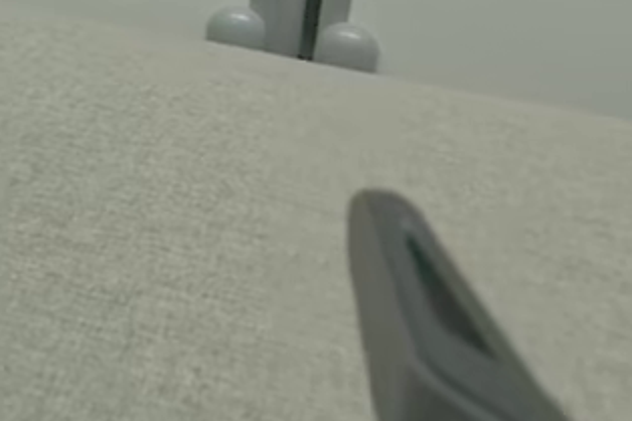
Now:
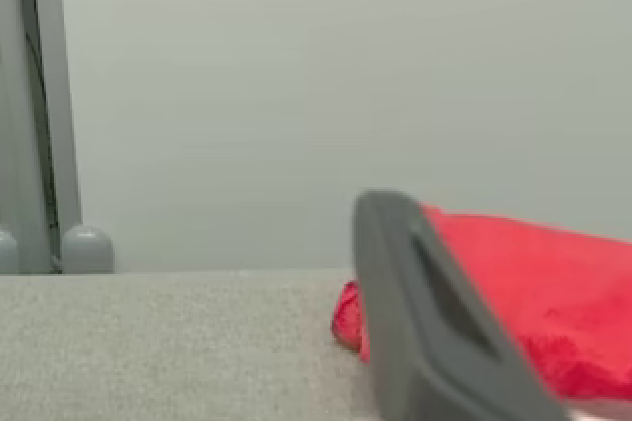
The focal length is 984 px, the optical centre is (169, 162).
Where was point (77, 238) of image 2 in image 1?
[337, 37]
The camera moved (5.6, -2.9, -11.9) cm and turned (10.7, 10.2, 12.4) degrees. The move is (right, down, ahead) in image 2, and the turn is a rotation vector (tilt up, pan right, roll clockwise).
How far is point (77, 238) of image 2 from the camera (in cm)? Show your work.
Match in image 1: (337, 37)
Lens distortion: small
Corrected for the turn = (337, 37) rotated by (-10.7, -10.2, -12.4) degrees = (150, 207)
Shift in x = 150 - 77 = 73 px
Pixels from centre = 150 - 169 = -19 px
Depth = (focal length * move right - pixels from centre * move ahead) / shift = (984 * 5.6 - (-19) * (-11.9)) / 73 = (5510.4 - 226.1) / 73 = 5284.3 / 73 = 72.4 cm
